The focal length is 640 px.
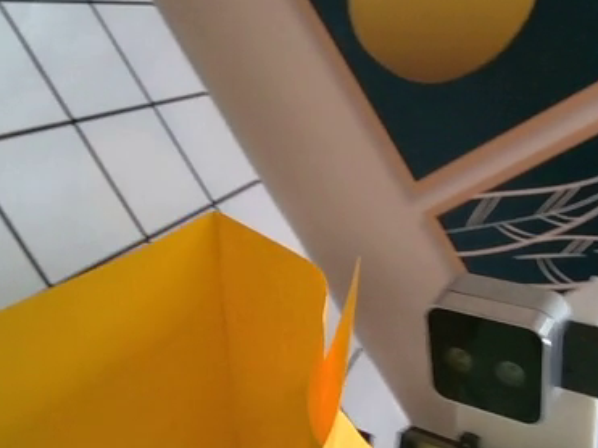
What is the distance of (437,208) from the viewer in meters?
0.675

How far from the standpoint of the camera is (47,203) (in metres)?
0.415

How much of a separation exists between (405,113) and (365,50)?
2.99 inches

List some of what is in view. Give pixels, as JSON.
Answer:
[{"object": "broad sheet", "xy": [37, 421]}]

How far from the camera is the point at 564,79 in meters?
0.601

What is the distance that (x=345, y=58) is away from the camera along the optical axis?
0.670 m

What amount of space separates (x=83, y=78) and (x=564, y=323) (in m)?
0.417

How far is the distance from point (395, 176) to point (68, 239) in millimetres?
372

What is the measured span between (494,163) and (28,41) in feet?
1.428

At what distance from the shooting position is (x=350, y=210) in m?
0.707

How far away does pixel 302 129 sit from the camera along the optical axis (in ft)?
2.305

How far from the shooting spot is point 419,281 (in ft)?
2.301

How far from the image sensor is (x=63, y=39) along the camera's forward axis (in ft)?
1.650

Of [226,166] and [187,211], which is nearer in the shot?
[187,211]

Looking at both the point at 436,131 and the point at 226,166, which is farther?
the point at 436,131

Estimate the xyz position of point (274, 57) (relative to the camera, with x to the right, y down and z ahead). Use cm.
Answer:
(-2.6, -17.8, 69.3)

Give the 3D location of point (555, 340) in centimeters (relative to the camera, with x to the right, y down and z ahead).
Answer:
(7.9, 3.6, 19.4)

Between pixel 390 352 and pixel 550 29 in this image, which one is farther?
pixel 390 352
